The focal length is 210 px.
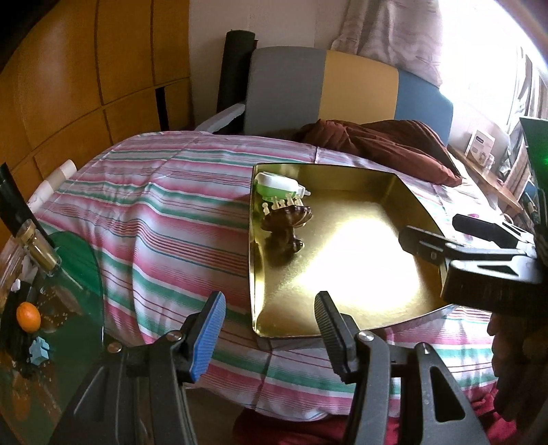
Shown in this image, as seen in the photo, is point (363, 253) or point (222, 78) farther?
point (222, 78)

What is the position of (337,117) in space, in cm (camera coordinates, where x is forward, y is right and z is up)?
(86.3, 32.9, 59.1)

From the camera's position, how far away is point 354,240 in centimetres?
29.3

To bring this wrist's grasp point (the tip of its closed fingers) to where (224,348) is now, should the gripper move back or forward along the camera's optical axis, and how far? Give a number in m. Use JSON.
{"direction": "forward", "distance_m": 0.058}

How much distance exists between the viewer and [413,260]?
0.269m

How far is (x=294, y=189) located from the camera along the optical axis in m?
0.317

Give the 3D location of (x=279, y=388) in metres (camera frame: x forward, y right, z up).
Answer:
(0.165, 0.009, -0.143)

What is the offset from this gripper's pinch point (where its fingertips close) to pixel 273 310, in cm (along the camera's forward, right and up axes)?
(8.9, 0.5, -4.3)

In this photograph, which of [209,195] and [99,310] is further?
[209,195]

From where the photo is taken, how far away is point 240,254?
271 millimetres

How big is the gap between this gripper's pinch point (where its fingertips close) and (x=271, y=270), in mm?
126

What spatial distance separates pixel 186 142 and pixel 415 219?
0.598 metres

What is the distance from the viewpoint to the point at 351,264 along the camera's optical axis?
265 millimetres

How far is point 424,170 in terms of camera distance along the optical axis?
1.452 ft

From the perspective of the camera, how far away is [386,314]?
0.704 ft

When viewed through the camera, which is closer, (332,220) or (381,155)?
(332,220)

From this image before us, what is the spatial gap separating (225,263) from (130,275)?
13.6 centimetres

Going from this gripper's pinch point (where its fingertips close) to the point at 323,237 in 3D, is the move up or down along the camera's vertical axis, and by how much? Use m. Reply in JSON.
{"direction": "up", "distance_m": 0.038}

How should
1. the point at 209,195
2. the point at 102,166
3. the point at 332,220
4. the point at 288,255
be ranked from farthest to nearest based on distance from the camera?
1. the point at 102,166
2. the point at 209,195
3. the point at 332,220
4. the point at 288,255

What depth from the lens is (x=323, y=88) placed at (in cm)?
79.2

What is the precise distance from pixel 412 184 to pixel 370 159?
0.135 m

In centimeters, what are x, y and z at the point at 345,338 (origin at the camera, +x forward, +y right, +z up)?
(7.3, 3.0, -3.9)

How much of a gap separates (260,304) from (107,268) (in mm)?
223

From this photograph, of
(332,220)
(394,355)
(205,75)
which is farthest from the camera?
(205,75)

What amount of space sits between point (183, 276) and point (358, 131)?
57.9 centimetres

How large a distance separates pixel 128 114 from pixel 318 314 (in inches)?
44.57

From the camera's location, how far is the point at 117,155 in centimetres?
51.1
